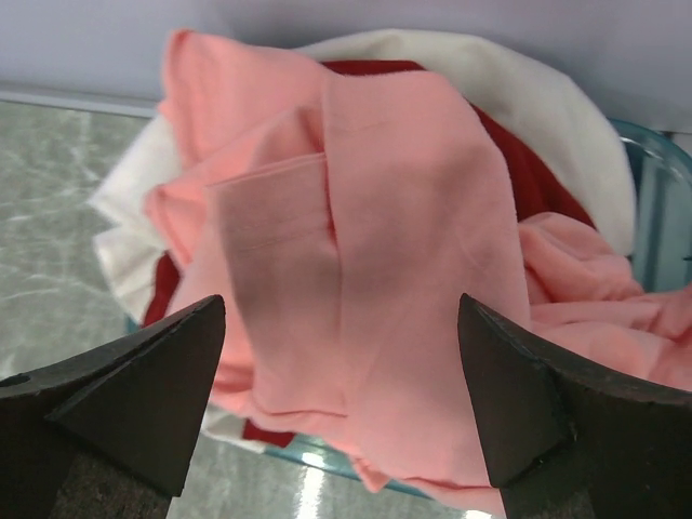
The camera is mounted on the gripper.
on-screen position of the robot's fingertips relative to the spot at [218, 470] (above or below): above
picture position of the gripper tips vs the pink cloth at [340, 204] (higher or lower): lower
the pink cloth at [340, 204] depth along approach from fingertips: 0.041 m
